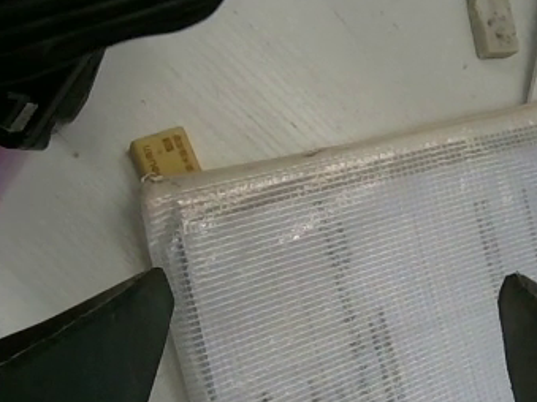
Does the small yellow eraser at x=163, y=154 measure wider than 0.44 inches across? (Y/N)
Y
What's the depth of the small yellow eraser at x=163, y=154 in this frame? Measure in inches. Round it. Just the number.
10
